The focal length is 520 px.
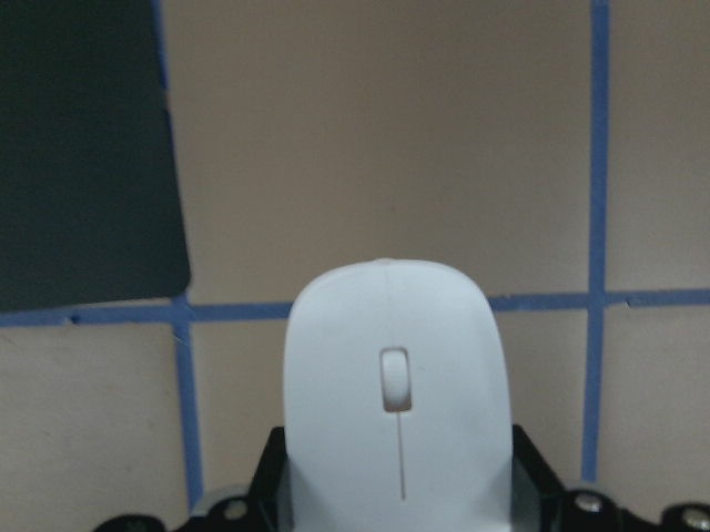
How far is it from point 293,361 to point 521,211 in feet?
0.637

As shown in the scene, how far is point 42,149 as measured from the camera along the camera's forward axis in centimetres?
26.6

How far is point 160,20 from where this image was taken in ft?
0.859

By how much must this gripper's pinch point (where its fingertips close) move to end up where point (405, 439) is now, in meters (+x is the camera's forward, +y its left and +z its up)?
(-0.026, -0.001, 0.013)

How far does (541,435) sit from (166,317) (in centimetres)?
22.9

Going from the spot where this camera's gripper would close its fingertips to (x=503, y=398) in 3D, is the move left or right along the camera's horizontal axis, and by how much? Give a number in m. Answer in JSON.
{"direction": "right", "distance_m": 0.026}

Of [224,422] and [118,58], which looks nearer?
[118,58]

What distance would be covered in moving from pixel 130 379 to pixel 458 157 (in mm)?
220

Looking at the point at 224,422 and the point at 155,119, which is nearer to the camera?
the point at 155,119

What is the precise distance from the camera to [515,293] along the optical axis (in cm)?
29.4

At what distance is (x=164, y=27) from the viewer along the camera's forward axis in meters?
0.262

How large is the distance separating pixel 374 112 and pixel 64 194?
169mm

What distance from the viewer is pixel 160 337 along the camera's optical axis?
28.7 cm

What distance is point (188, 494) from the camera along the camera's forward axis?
0.302 meters

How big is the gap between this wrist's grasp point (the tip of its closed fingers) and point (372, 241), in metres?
0.144

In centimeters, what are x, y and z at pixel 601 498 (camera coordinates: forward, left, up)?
(10.8, -5.2, -4.9)

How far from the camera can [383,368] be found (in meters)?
0.134

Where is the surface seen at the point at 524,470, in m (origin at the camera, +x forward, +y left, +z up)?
(0.127, -0.041, -0.050)

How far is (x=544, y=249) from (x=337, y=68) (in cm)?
15.1

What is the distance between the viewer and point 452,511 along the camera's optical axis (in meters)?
0.135

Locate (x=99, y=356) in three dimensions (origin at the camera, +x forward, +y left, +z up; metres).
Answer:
(0.286, 0.143, -0.050)

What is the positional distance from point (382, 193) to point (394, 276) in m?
0.152

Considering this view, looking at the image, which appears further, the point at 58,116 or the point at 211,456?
the point at 211,456

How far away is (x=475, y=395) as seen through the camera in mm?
134

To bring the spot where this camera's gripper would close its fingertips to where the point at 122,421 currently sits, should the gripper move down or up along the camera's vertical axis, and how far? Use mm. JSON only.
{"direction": "down", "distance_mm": 31}
